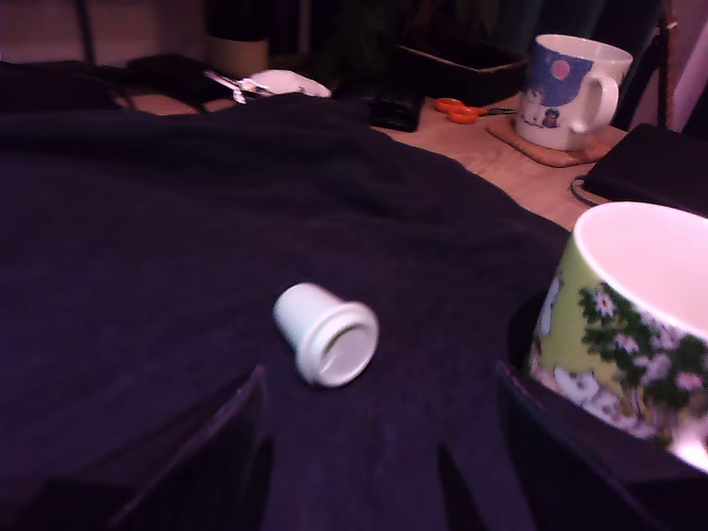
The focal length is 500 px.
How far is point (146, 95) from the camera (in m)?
0.450
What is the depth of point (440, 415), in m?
0.202
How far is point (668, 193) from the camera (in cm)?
37.1
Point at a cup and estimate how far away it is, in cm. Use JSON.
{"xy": [576, 74], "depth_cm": 39.9}
